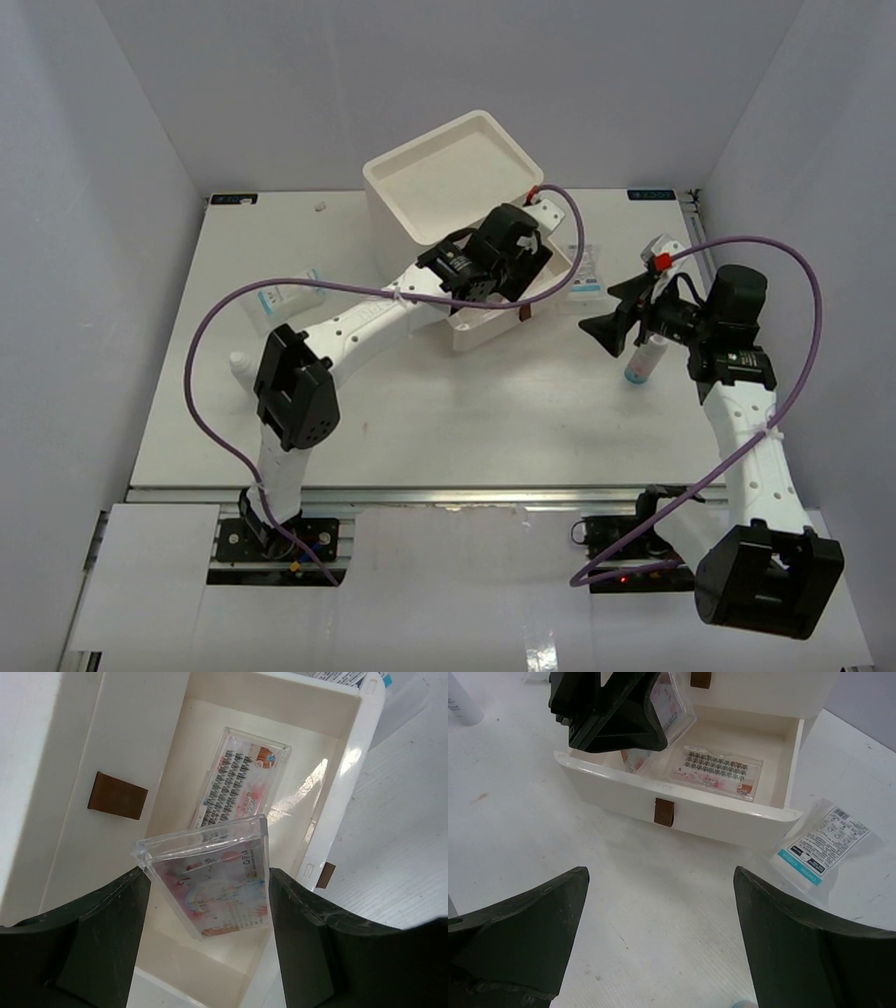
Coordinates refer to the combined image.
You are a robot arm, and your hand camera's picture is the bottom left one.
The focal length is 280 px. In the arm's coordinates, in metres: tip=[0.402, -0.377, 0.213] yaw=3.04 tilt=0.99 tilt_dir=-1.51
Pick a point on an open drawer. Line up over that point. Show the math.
Open drawer: pixel (347, 790)
Where the gripper would land: (209, 873)
Gap right in the image ≈ 0.080 m
Gap up in the image ≈ 0.051 m
Image right, in the arm's axes = (cos(yaw), sin(yaw)) = (cos(3.04), sin(3.04)) = (-0.995, 0.101)
Image up, in the arm's axes = (-sin(yaw), cos(yaw)) = (-0.101, -0.995)
Move = gap right · image right + gap up · image up = 0.080 · (-0.995, 0.101) + 0.051 · (-0.101, -0.995) = (-0.085, -0.043) m
Goal = tip + move = (0.402, -0.377) + (-0.085, -0.043) = (0.317, -0.420) m
Distance to move = √((-0.085)² + (-0.043)²) = 0.095 m
Lined up before moving (within 0.02 m)? 0.095 ≥ 0.02, so no
